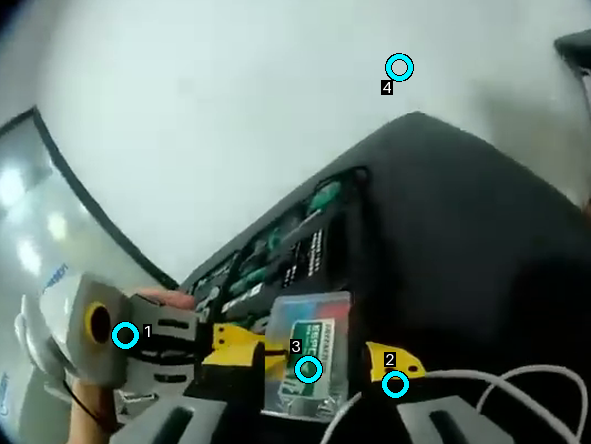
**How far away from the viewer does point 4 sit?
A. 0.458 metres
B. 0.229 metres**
A

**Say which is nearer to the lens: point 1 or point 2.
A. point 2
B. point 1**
A

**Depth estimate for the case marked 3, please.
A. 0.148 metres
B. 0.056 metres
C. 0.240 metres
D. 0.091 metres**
A

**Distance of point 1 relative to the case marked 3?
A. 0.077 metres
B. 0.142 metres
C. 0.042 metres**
B

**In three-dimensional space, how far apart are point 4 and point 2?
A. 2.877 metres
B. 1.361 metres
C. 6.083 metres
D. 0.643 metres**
D

